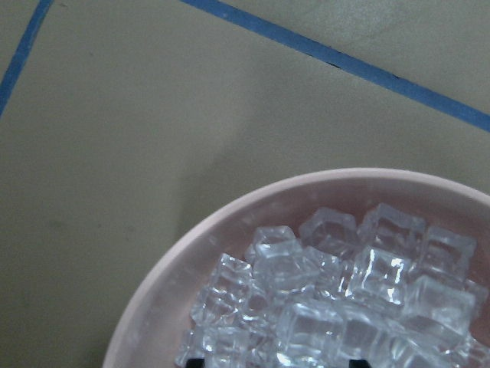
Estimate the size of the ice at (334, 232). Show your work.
True size ≈ 2.8 cm
Opposite edges: (305, 222), (358, 240)
Apparent size = √((358 - 305)² + (240 - 222)²) = 56 px
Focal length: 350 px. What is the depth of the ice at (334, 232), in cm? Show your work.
Distance = focal length × true size / apparent size = 350 × 2.8 / 56 = 17.5 cm
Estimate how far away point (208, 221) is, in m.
0.13
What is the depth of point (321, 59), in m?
0.23
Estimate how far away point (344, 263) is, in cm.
17.4
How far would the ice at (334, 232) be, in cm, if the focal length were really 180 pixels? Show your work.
Distance = focal length × true size / apparent size = 180 × 2.8 / 56 = 9.0 cm
